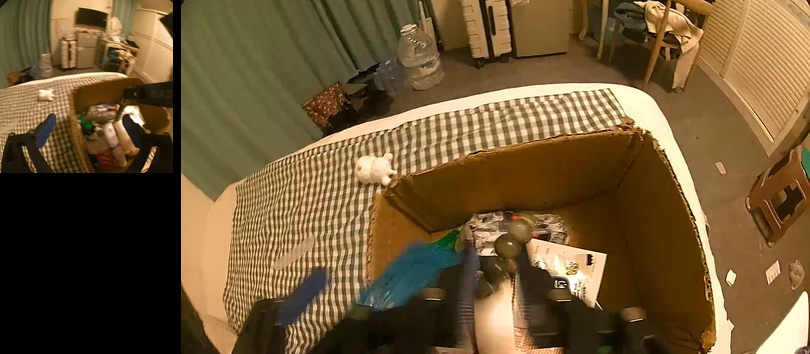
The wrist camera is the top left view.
Say how far the surface at (98, 90) is from the surface at (28, 59). Give it in m. Digits only.
1.970

Say how far the cardboard box near (105, 87) is from the surface at (101, 26). Give it in m. Digits only.
1.923

Say how far the surface at (140, 63) is from the surface at (153, 59). Give it in m. Digits only.
0.399

Say how far the surface at (110, 103) is from the surface at (30, 88). Give it in m. Digits only.
0.420

How far from the camera would you say the cardboard box near (105, 87) is? Give it in m. Digits only.
0.242

